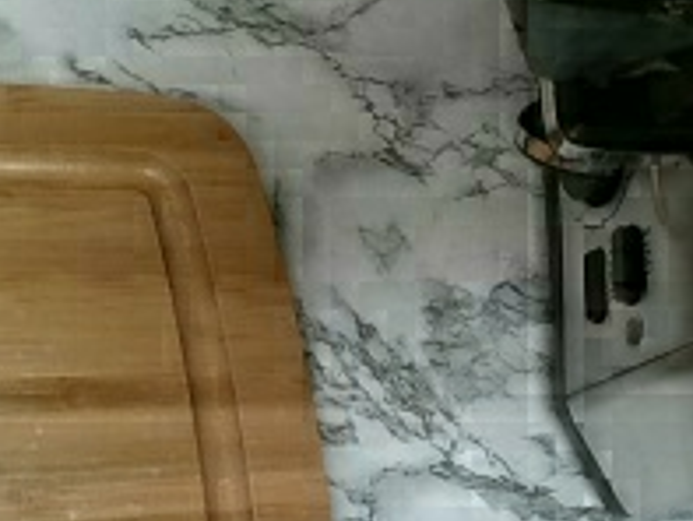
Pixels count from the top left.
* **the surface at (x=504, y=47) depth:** 29.6 cm.
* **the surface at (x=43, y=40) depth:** 26.9 cm.
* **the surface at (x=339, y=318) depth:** 26.5 cm.
